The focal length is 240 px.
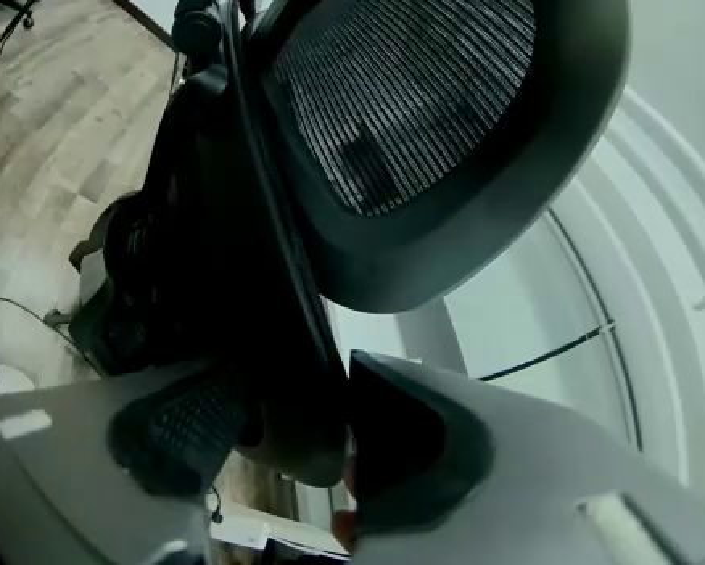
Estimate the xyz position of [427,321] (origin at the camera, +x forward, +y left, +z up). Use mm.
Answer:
(1196, -360, -189)

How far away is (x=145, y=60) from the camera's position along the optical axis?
2.955ft

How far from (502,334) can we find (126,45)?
3095 millimetres

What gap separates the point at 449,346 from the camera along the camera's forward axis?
1.143m

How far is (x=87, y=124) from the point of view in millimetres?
583

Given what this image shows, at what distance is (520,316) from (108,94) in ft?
8.517

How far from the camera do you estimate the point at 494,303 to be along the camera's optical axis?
4.245 ft

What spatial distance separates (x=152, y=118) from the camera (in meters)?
0.944

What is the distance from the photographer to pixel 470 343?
1.304 meters

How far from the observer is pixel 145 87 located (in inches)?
35.67

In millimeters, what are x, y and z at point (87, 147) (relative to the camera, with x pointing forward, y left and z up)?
(596, 1203, 581)

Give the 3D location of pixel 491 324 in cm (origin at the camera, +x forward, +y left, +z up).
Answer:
(127.7, -74.4, -23.7)

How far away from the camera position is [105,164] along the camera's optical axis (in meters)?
0.684

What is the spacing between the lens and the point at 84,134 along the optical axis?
57.5cm
